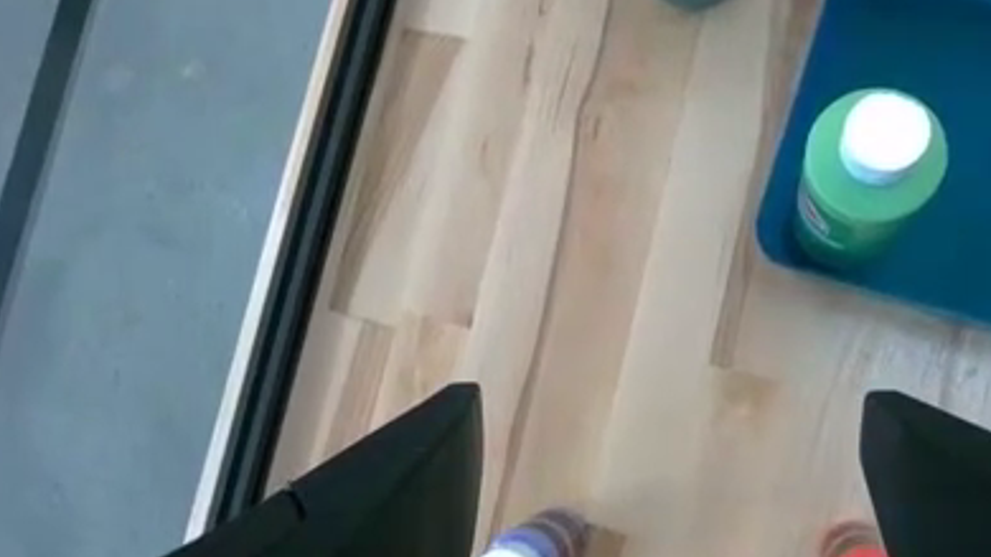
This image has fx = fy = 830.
In the plane at right angles to the fingers, the tool must move to align with the green bottle by 8.0 centimeters to the right and 0.5 centimeters up.
The fingertips would draw level with the green bottle after a forward move of 17.0 centimeters.
